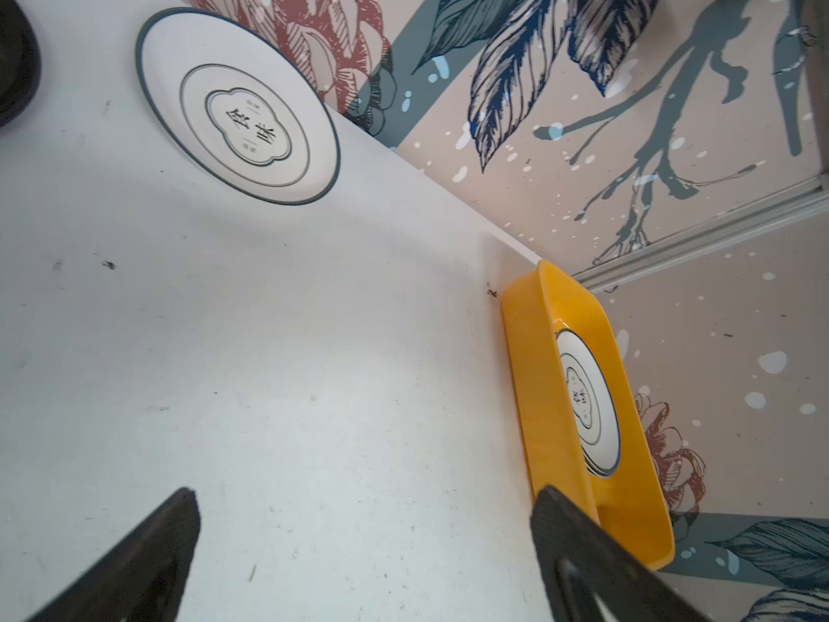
**Question:** Where is the white plate at x=236, y=104 vertically in the frame compared to the shallow yellow-orange plastic bin at x=568, y=394, up or down?
**Answer:** up

**Question:** Keeping the white plate at x=236, y=104 where it is, which way must the shallow yellow-orange plastic bin at x=568, y=394 be moved to reach it, right or left?
**Answer:** left

**Question:** If the gripper moves 600 mm straight forward, do its fingertips overshoot the position level with the white plate at x=236, y=104? Yes or no?
**Answer:** yes

**Question:** Will moving the gripper forward by 400 mm overshoot the shallow yellow-orange plastic bin at x=568, y=394 at the fingertips? Yes or no?
**Answer:** yes

